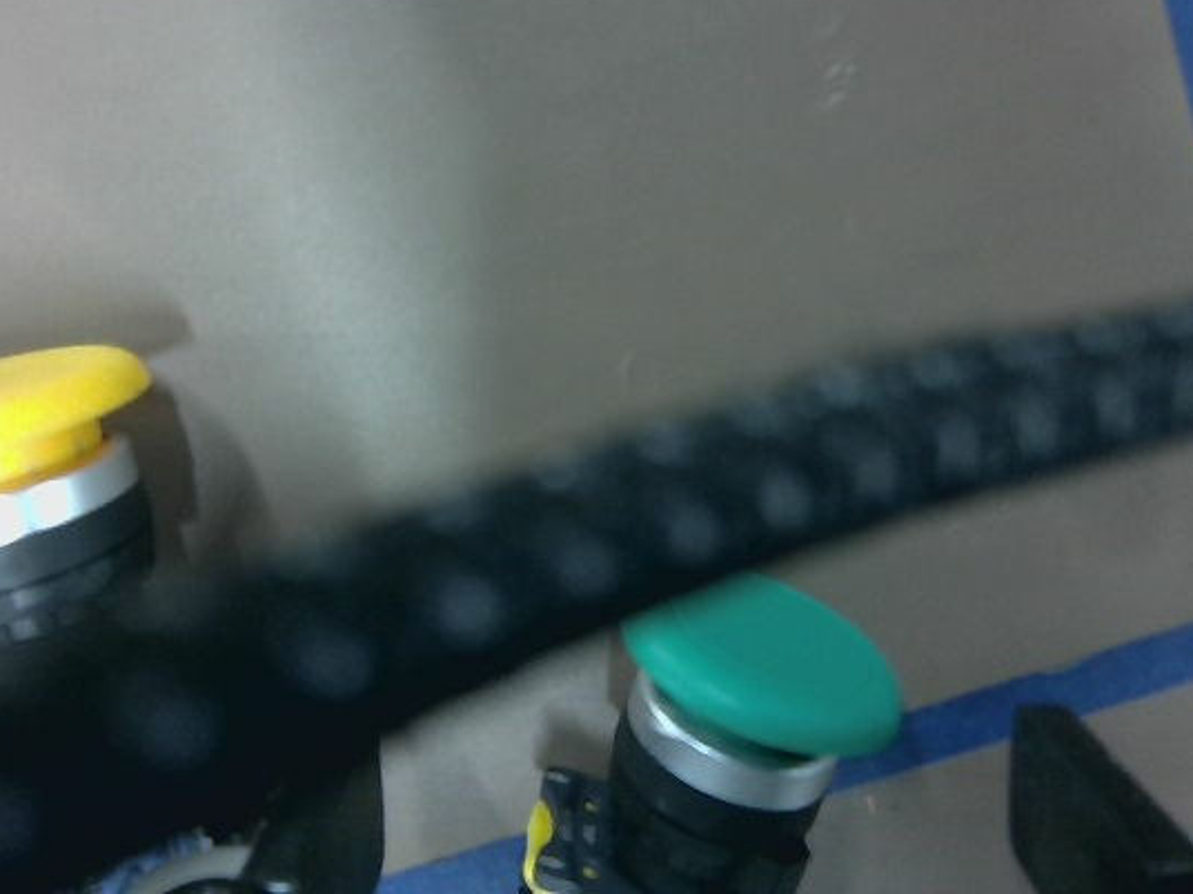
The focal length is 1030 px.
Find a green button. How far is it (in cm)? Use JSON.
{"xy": [757, 659], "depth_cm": 13.8}
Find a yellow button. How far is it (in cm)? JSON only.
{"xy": [1, 425], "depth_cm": 12.6}
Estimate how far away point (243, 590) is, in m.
0.146
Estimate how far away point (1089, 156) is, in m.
0.150
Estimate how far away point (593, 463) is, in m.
0.157
